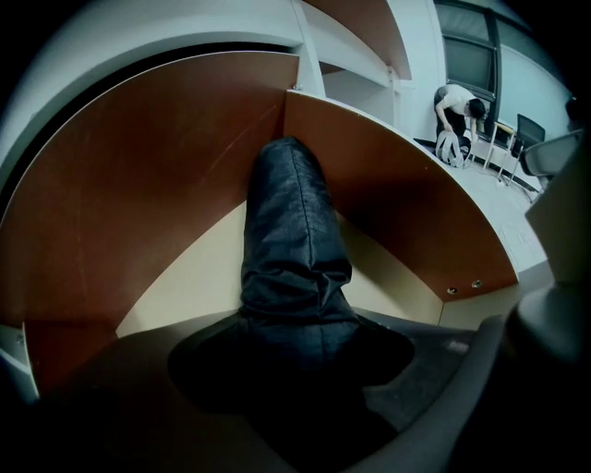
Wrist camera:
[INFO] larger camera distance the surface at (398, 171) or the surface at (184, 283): surface at (184, 283)
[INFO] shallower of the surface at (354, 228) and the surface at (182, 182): surface at (182, 182)
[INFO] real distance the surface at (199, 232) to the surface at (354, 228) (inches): 6.1
